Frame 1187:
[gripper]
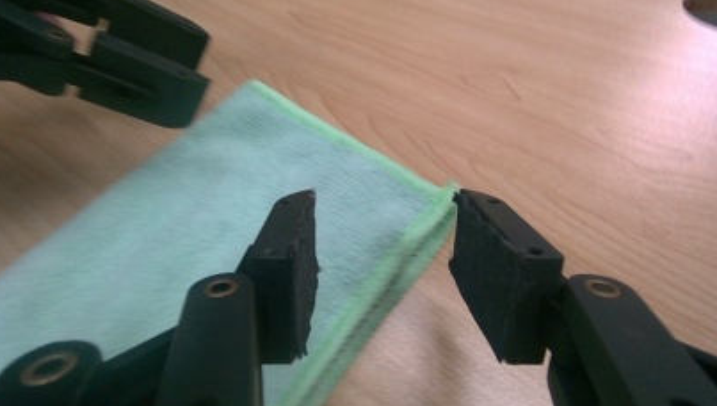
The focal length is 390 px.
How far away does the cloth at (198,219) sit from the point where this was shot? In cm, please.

approx. 15.9 cm

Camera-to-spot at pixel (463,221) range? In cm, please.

approx. 9.1 cm

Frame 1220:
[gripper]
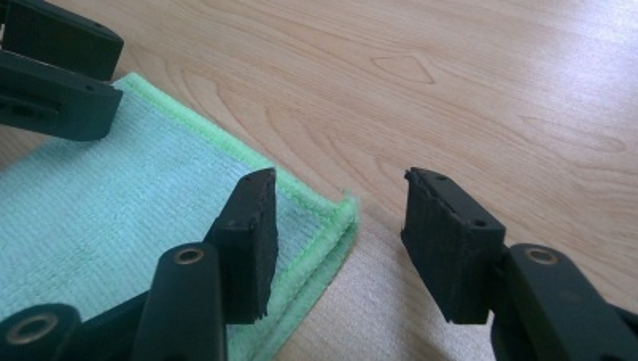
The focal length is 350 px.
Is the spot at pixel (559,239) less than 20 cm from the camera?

yep

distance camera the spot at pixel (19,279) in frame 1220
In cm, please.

approx. 9.4 cm

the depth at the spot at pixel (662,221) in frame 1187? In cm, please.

approx. 14.8 cm

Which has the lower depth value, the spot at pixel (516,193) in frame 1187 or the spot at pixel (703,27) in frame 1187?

the spot at pixel (516,193) in frame 1187

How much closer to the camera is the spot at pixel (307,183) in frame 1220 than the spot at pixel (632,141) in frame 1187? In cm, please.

4.1 cm

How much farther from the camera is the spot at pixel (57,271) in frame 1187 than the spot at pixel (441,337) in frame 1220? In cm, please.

5.1 cm

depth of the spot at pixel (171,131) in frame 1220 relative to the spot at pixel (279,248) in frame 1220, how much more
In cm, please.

approx. 3.2 cm

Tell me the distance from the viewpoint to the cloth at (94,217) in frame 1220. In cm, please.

approx. 10.4 cm

